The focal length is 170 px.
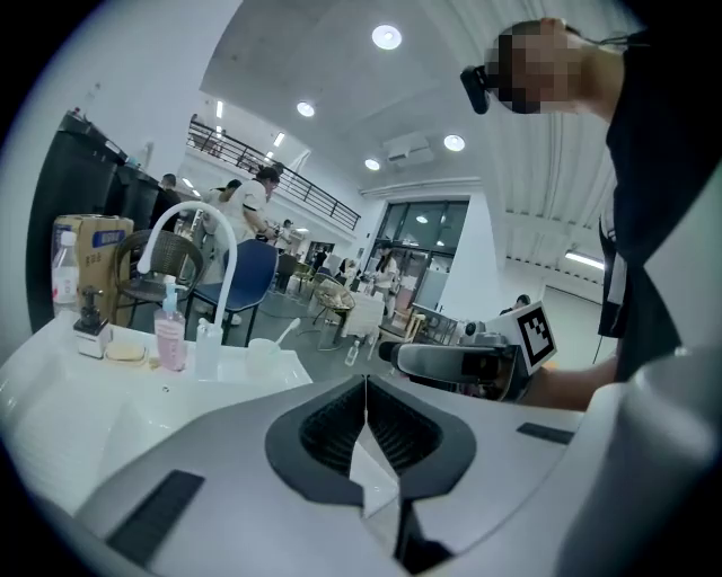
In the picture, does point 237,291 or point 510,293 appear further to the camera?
point 510,293

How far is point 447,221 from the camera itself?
4.71 meters

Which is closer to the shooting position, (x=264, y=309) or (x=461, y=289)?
(x=264, y=309)

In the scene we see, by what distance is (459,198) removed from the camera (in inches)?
172.30

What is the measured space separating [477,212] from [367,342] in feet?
14.46

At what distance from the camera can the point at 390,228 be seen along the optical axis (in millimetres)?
6079

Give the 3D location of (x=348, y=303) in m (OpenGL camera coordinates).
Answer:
(-0.141, -0.146, -1.764)

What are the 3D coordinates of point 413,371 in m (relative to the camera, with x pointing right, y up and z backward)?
(0.052, -0.081, -0.156)

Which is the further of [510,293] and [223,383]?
[510,293]

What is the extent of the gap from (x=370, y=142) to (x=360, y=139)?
1.126 ft

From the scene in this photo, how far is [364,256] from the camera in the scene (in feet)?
20.53

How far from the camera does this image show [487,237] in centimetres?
356.6

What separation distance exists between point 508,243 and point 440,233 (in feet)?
7.54

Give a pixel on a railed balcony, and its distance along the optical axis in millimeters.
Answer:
(304, 191), 5322 millimeters

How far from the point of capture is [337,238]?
657.9 centimetres

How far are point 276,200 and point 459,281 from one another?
19.347 ft

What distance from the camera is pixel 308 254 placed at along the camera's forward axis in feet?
20.24

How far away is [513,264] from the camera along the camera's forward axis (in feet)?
10.11
